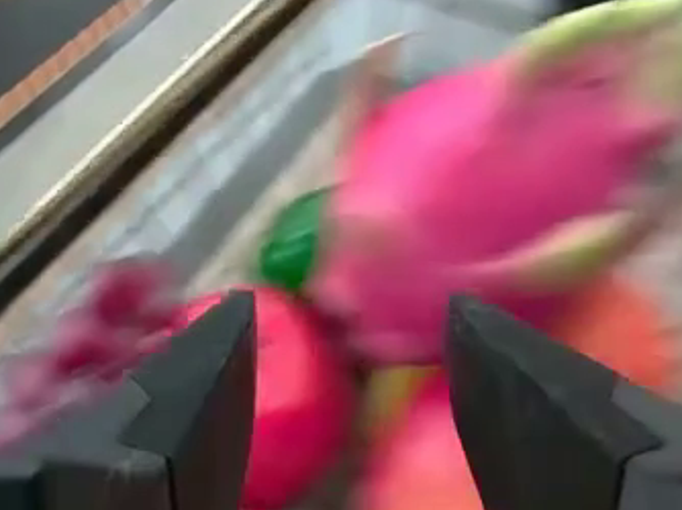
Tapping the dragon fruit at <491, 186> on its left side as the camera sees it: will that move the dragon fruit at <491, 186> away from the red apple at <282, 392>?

yes

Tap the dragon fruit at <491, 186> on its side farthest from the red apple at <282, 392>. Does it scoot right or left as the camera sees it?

left

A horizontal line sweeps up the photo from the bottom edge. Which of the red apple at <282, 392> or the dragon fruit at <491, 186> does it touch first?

the red apple

